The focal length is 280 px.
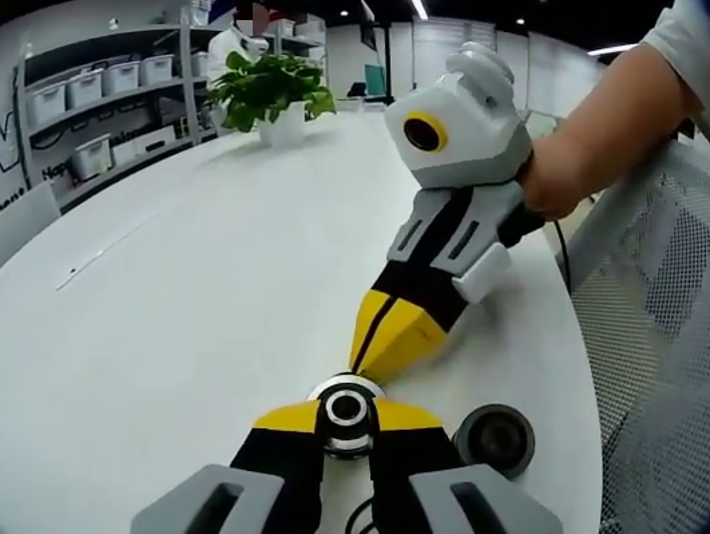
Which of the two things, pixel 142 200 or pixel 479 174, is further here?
pixel 142 200

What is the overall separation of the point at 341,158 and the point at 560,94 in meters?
5.633

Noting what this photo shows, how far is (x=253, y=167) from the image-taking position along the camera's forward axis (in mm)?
556

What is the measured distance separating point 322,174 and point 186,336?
36.7 centimetres

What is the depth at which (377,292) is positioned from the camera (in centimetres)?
16.4

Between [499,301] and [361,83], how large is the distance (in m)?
2.088

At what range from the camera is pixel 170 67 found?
1.446 meters

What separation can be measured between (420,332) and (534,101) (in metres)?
5.901

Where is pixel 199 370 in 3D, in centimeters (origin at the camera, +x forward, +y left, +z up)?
(15.8, 10.3, -6.7)

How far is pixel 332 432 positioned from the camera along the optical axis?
11.5 cm

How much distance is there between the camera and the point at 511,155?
125mm

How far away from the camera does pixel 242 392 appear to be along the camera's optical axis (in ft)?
0.481

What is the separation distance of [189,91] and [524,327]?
8.668 ft

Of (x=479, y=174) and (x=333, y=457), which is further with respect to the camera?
(x=479, y=174)

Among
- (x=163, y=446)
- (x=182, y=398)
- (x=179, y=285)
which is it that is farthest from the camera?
(x=179, y=285)

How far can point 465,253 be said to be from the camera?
5.13 inches

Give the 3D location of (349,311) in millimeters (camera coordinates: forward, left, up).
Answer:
(202, 4, -32)

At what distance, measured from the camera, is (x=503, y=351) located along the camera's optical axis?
0.164 meters

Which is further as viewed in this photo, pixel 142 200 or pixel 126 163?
pixel 126 163

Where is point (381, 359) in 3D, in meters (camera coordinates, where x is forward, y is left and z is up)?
(0.134, -0.013, -0.045)

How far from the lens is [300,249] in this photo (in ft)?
0.897

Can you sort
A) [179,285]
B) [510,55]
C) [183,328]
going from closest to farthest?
1. [183,328]
2. [179,285]
3. [510,55]

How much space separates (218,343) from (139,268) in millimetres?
183
